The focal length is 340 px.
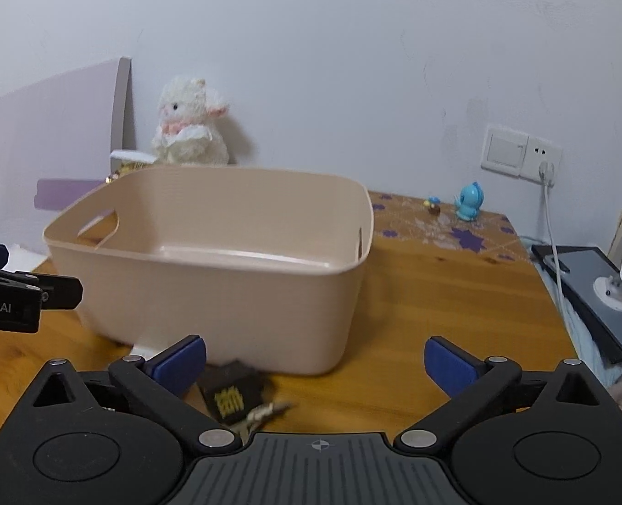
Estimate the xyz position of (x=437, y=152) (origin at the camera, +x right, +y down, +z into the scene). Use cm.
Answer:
(24.1, -19.4, 60.9)

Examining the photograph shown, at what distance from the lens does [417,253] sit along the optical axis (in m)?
0.47

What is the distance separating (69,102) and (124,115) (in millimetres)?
173

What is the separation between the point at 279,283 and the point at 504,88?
58.3 centimetres

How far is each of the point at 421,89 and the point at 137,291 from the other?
569 millimetres

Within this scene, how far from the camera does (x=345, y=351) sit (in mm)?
310

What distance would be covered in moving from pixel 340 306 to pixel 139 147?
74.3cm

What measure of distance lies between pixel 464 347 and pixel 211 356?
9.56 inches

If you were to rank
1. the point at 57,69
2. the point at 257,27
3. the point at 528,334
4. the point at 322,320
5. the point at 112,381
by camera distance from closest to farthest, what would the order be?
the point at 112,381 → the point at 322,320 → the point at 528,334 → the point at 257,27 → the point at 57,69

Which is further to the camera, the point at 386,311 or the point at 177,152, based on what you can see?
the point at 177,152

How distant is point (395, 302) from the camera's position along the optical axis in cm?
37.7

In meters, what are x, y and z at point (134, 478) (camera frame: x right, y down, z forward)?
(-0.029, 0.037, 0.041)

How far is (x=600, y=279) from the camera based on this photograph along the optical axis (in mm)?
476

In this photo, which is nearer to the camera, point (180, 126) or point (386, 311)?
point (386, 311)

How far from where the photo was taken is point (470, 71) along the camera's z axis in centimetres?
51.6

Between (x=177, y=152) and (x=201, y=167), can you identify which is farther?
(x=177, y=152)

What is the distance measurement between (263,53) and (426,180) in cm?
40.9

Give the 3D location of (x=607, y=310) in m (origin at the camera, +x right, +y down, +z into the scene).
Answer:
(0.498, 0.095, 0.410)

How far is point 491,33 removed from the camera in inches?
18.44

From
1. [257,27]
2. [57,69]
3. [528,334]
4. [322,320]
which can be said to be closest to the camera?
[322,320]

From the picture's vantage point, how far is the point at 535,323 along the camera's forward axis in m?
0.34

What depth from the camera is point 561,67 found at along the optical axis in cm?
45.3

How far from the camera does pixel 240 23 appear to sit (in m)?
0.56
